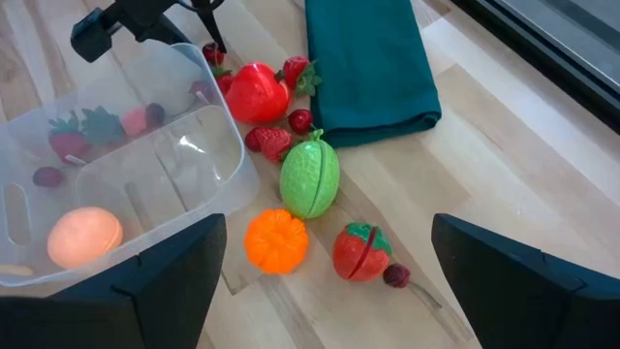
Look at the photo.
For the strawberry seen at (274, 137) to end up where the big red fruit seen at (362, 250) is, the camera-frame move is 2.8 in to the right, 3.5 in down and 2.2 in back.
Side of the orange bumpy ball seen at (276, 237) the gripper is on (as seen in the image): right
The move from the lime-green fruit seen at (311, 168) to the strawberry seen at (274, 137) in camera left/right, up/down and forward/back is 1.3 in to the left, 1.1 in up and 1.2 in forward.
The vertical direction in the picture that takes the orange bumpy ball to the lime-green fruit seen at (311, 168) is up.
